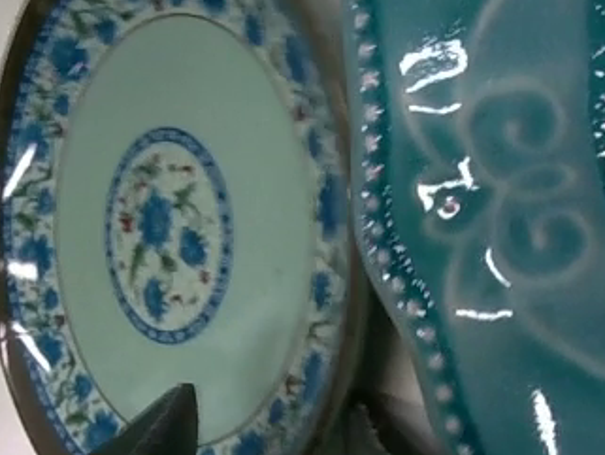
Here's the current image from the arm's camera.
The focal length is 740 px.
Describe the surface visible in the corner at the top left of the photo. A plain, pale surface
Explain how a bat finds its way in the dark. Many bats use echolocation, making high-pitched calls and listening for the echoes.
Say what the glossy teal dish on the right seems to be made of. Glazed ceramic
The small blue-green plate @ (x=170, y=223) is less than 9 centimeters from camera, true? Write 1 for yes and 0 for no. 0
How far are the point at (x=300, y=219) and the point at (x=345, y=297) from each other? 2.4 centimeters
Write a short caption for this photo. Floral-rimmed plate beside a teal dish
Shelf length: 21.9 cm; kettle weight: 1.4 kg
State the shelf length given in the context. 21.9 cm
